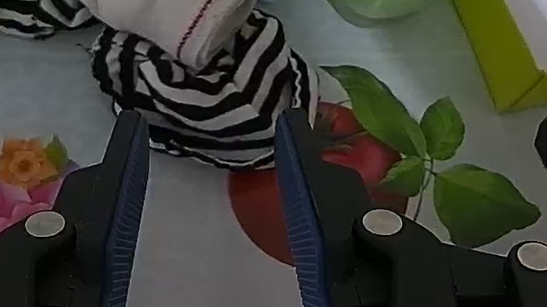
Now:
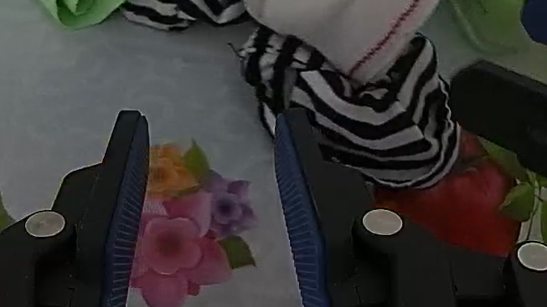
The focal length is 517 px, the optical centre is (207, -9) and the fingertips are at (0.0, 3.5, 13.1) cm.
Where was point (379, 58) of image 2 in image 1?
[194, 41]
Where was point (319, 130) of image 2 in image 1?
[161, 116]
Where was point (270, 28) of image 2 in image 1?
[112, 27]
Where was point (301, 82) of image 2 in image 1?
[140, 72]
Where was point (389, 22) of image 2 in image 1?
[196, 6]
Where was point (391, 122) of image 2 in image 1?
[222, 103]
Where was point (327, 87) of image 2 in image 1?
[155, 74]
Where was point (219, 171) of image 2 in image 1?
[76, 159]
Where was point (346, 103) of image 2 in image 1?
[172, 88]
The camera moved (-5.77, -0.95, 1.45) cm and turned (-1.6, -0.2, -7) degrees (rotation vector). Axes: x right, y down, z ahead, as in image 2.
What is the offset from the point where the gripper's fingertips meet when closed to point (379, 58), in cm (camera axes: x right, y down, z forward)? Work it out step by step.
Match in image 1: (194, 41)
Lens distortion: small
Without the rotation = (194, 41) rotated by (1.6, 0.2, 7) degrees = (191, 25)
Parallax in x = 191 - 379 = -188 px
Pixels from centre = 191 - 207 = -16 px
Depth = (focal length × move right - pixels from centre × move ahead) / parallax = (517 × (-5.77) - (-16) × 1.45) / (-188) = (-2983.09 - (-23.2)) / (-188) = -2959.89 / (-188) = 15.7 cm
Right of the camera ≈ 5.5 cm
Down from the camera ≈ 2.1 cm
From the fingertips = (right, down, depth) - fingertips = (5.5, 2.1, 15.7) - (0.0, 3.5, 13.1) = (5.5, -1.4, 2.6) cm
Is that point where the fingertips would close? no
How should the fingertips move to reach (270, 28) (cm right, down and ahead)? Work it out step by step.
Match in image 1: (112, 27)
Lens distortion: small
Without the rotation = (112, 27) rotated by (1.6, 0.2, 7) degrees = (111, 1)
Parallax in x = 111 - 270 = -159 px
Pixels from centre = 111 - 207 = -96 px
Depth = (focal length × move right - pixels from centre × move ahead) / parallax = (517 × (-5.77) - (-96) × 1.45) / (-159) = (-2983.09 - (-139.2)) / (-159) = -2843.89 / (-159) = 17.9 cm
Right of the camera = (x - centre x) × depth / focal length = (270 - 207) × 17.9 / 517 = 2.2 cm
Down from the camera = (y - centre y) × depth / focal length = (28 - (-9)) × 17.9 / 517 = 1.3 cm
From the fingertips = (right, down, depth) - fingertips = (2.2, 1.3, 17.9) - (0.0, 3.5, 13.1) = (2.2, -2.2, 4.8) cm
Is that point where the fingertips would close? no
